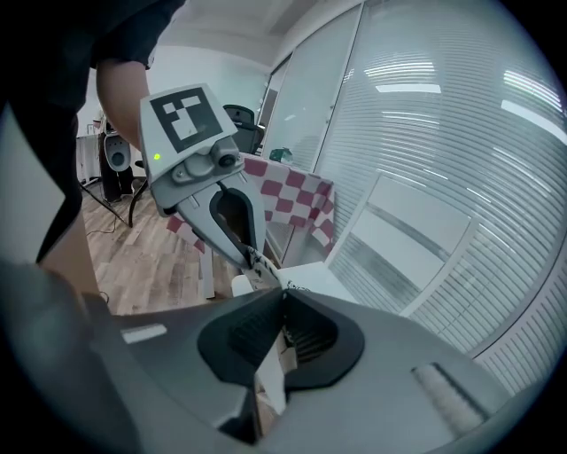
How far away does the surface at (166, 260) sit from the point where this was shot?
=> 729 millimetres
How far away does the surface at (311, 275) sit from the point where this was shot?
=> 489 millimetres
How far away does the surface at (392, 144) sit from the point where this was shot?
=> 389 millimetres
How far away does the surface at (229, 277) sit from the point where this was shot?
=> 825 millimetres
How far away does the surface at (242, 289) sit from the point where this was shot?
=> 356 millimetres
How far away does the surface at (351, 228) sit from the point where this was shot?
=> 479 millimetres
